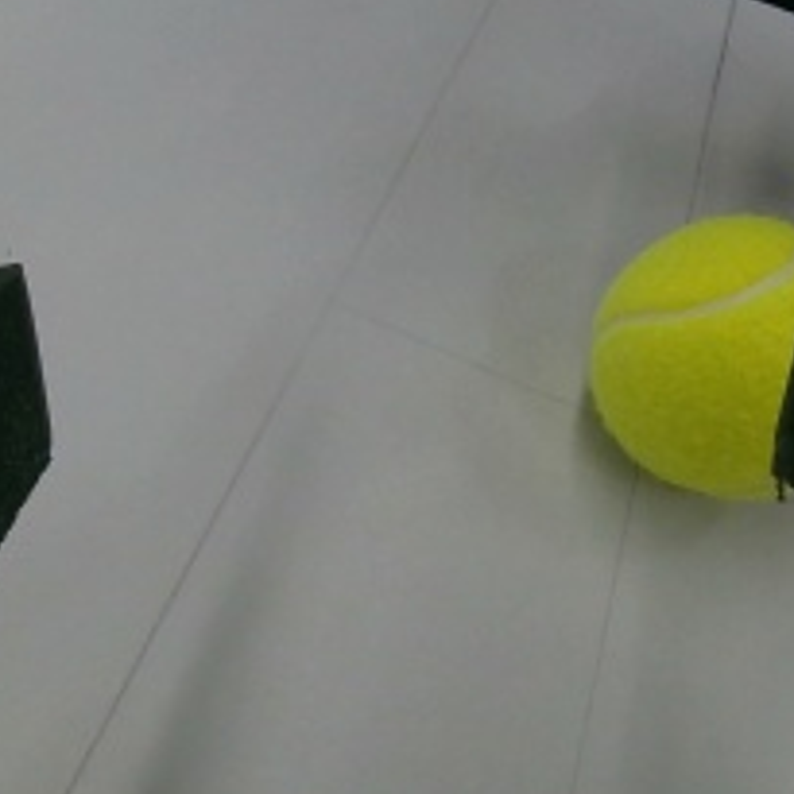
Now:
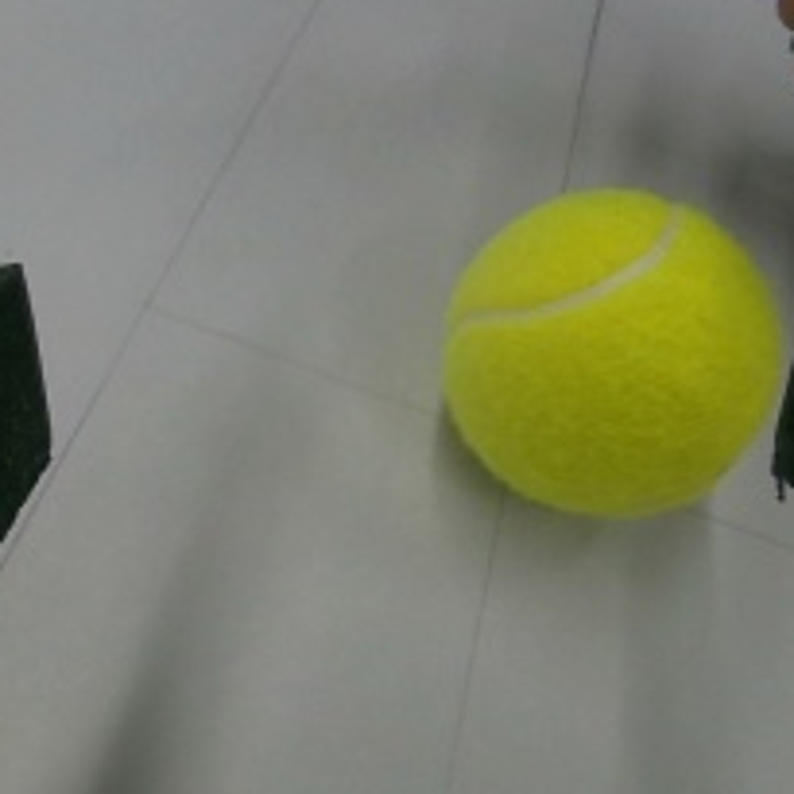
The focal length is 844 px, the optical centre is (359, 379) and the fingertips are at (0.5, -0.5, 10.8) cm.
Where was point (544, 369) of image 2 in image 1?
[690, 362]
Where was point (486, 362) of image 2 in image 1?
[635, 355]
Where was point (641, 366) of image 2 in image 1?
[775, 362]
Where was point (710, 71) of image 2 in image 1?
out of view
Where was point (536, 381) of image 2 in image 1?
[682, 372]
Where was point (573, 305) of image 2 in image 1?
[717, 309]
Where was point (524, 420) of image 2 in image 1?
[669, 405]
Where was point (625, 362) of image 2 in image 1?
[761, 358]
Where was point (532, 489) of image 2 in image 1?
[667, 470]
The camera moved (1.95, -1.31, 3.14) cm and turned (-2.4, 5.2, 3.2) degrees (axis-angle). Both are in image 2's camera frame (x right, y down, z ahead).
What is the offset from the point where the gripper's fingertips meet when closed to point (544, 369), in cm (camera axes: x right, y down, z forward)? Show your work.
Same point in image 1: (690, 362)
Lens distortion: small
Corrected for the turn = (690, 362) rotated by (2.4, -5.2, -3.2) degrees = (603, 312)
Disparity in x = 603 − 544 = 59 px
Pixels from centre = 603 − 359 = 244 px
Depth = (focal length × move right − pixels from centre × move ahead) ÷ disparity = (844 × 1.95 − 244 × 3.14) ÷ 59 = (1645.8 − 766.16) ÷ 59 = 879.64 ÷ 59 = 14.9 cm
Right of the camera = (x − centre x) × depth ÷ focal length = (544 − 359) × 14.9 ÷ 844 = 3.3 cm
Down from the camera = (y − centre y) × depth ÷ focal length = (369 − 379) × 14.9 ÷ 844 = -0.2 cm
From the fingertips = (right, down, depth) − fingertips = (3.3, -0.2, 14.9) − (0.5, -0.5, 10.8) = (2.8, 0.3, 4.1) cm
Would the fingertips close on that exact spot? no
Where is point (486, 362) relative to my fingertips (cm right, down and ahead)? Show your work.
Same point in image 1: (635, 355)
Lens distortion: small
Corrected for the turn = (635, 355) rotated by (2.4, -5.2, -3.2) degrees = (550, 308)
Disparity in x = 550 − 486 = 64 px
Pixels from centre = 550 − 359 = 191 px
Depth = (focal length × move right − pixels from centre × move ahead) ÷ disparity = (844 × 1.95 − 191 × 3.14) ÷ 64 = (1645.8 − 599.74) ÷ 64 = 1046.06 ÷ 64 = 16.3 cm
Right of the camera = (x − centre x) × depth ÷ focal length = (486 − 359) × 16.3 ÷ 844 = 2.5 cm
Down from the camera = (y − centre y) × depth ÷ focal length = (362 − 379) × 16.3 ÷ 844 = -0.3 cm
From the fingertips = (right, down, depth) − fingertips = (2.5, -0.3, 16.3) − (0.5, -0.5, 10.8) = (2.0, 0.2, 5.5) cm
Would the fingertips close on that exact spot? no
